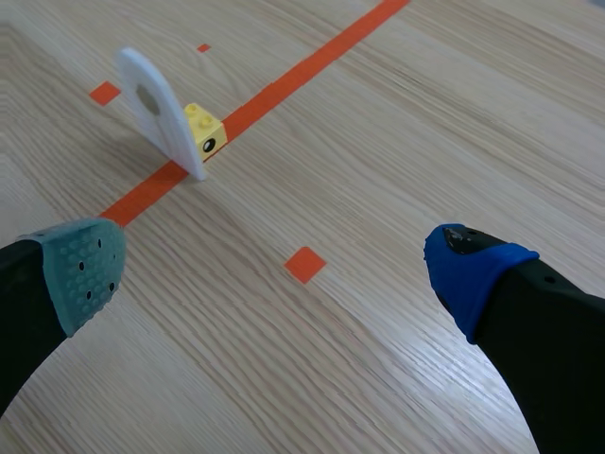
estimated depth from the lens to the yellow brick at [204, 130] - 10.1 inches
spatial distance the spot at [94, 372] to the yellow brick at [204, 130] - 6.4 inches
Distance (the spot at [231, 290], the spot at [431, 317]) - 4.8 inches
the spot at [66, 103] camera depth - 11.4 inches
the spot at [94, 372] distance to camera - 8.0 inches
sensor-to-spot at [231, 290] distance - 8.9 inches
